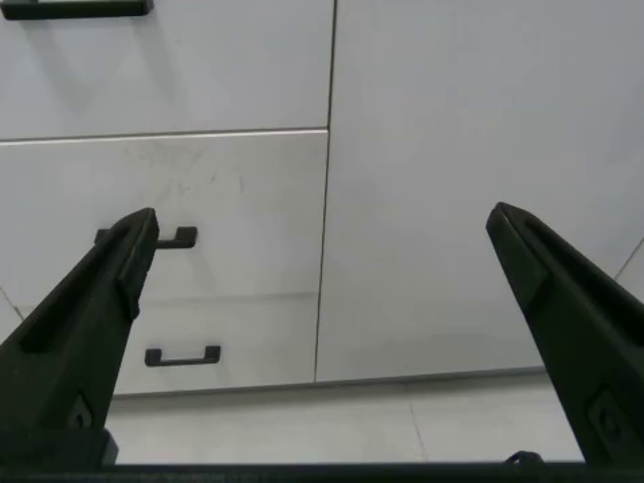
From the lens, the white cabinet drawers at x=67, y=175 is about 15.9 inches away.
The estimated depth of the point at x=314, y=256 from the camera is 20.1 inches.
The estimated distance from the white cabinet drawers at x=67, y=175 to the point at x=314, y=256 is 10.7 inches.
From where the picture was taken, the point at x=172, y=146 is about 15.6 inches away.
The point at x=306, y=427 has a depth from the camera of 29.0 inches.
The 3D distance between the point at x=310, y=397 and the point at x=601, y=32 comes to 25.7 inches.
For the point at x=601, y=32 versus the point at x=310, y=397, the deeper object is the point at x=310, y=397.
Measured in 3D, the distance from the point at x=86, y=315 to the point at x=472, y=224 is 18.8 inches.
